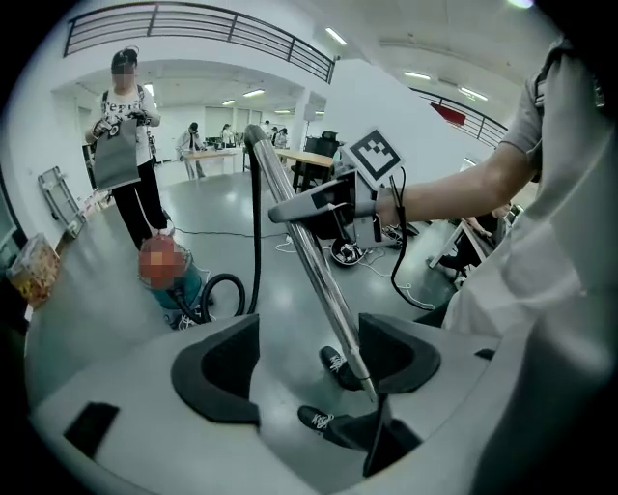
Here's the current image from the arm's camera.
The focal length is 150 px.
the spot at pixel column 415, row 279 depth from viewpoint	4.5 ft
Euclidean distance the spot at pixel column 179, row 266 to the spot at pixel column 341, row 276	3.8 ft
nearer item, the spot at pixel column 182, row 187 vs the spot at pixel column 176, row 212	the spot at pixel column 176, row 212
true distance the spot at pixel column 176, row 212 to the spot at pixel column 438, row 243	14.4 ft
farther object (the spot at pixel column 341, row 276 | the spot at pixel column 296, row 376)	the spot at pixel column 341, row 276
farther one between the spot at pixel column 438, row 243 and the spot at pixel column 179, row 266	the spot at pixel column 438, row 243
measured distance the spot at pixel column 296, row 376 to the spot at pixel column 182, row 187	11.0 ft
